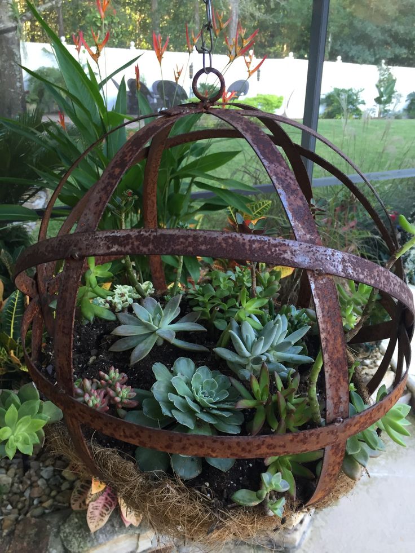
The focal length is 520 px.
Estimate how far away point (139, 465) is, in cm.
71.4
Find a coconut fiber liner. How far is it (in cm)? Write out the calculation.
Pixel: (179, 498)
Opposite edges: (48, 448), (332, 503)
Span in the image = √((332 − 48)² + (503 − 448)²) = 289 px
Real span ≈ 38.9 cm
Distance from the camera = focal length × real span ÷ span in the image = 520 × 38.9 ÷ 289 = 70.0 cm
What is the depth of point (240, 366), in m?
0.791
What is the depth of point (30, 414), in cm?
85.9
